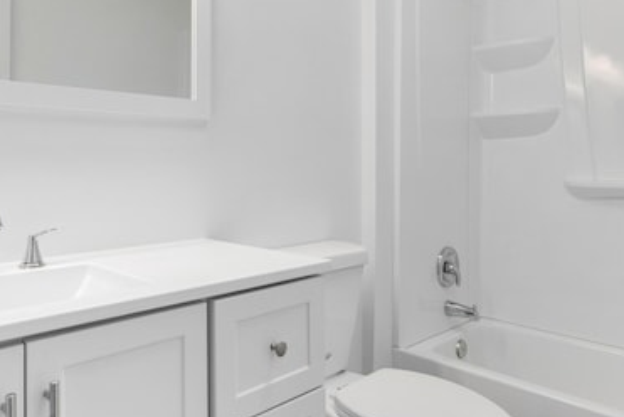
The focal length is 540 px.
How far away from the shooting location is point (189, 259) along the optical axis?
1.23m

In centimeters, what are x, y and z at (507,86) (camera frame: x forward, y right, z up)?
(248, 89, 56)

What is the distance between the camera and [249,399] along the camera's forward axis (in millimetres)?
1070

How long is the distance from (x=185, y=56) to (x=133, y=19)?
167mm

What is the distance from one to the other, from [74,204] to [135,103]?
290mm

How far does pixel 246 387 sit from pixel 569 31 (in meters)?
2.03

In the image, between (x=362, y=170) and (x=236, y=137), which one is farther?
(x=362, y=170)

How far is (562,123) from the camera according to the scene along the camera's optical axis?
7.63 feet

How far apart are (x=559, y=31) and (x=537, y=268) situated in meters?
1.03

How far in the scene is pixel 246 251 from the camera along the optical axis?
1335 millimetres

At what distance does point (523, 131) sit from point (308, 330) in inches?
65.5

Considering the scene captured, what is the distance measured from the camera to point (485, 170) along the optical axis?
258cm

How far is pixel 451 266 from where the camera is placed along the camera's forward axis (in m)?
2.35

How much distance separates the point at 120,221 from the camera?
1.34 m

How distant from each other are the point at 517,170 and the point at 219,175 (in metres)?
1.51

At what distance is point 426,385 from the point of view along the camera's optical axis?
5.29ft

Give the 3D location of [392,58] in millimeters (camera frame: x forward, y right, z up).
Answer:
(2079, 312, 592)

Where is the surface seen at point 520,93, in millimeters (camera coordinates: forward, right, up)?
(2435, 931, 523)

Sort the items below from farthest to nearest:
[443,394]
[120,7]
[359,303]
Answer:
1. [359,303]
2. [443,394]
3. [120,7]

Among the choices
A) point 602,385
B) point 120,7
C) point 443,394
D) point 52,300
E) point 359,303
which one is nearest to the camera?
point 52,300

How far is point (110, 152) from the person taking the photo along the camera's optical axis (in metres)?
1.31

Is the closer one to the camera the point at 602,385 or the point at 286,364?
the point at 286,364
